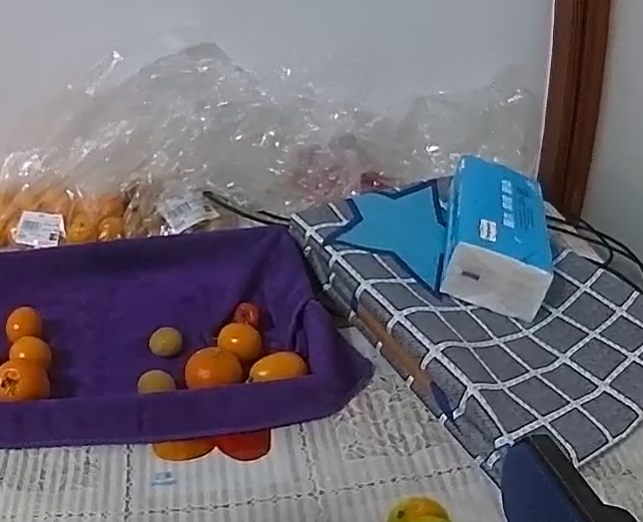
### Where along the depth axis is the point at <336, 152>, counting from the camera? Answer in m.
0.668

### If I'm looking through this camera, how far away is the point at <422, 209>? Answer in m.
0.600

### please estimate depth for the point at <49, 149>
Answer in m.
0.637

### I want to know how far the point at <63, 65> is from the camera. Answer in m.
0.617

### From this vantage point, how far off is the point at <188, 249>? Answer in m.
0.565

